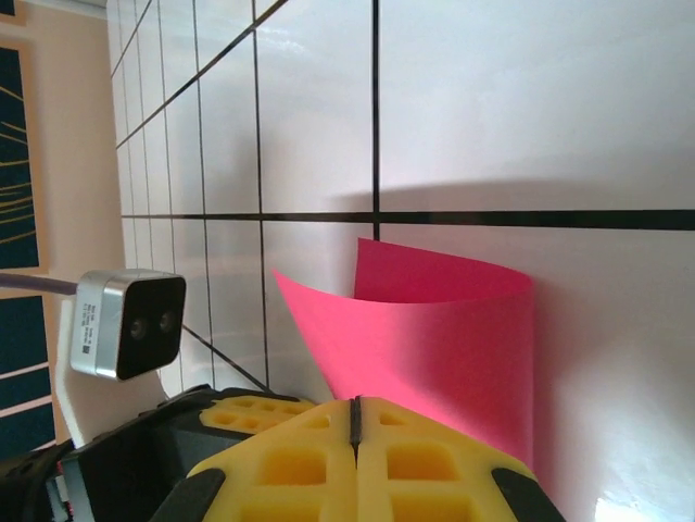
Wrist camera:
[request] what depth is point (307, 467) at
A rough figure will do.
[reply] Roughly 7 cm.
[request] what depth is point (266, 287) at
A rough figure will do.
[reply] Roughly 24 cm.
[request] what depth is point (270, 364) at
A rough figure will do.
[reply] Roughly 24 cm.
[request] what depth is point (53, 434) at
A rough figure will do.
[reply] Roughly 66 cm.
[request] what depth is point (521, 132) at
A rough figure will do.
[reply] Roughly 11 cm.
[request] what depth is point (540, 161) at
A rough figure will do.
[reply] Roughly 10 cm.
